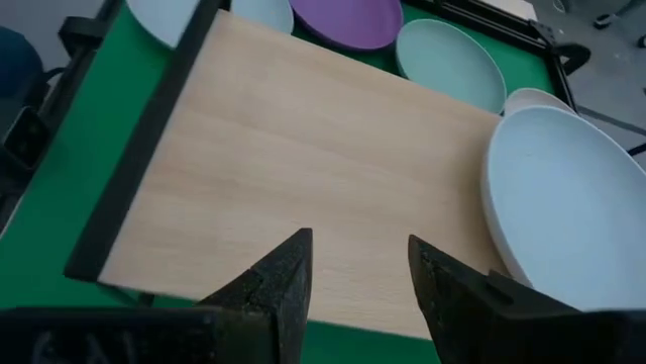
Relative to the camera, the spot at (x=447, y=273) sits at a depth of 0.08m.
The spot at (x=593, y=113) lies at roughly 2.25m from the camera.
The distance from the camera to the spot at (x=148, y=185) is 0.17m.
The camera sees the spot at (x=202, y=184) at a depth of 0.18m.
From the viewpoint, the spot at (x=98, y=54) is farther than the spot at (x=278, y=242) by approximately 0.17m.
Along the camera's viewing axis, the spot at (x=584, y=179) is 0.29m out.
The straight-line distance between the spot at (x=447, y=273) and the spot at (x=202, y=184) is 0.14m.
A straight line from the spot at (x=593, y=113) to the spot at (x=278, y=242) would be 2.85m long.
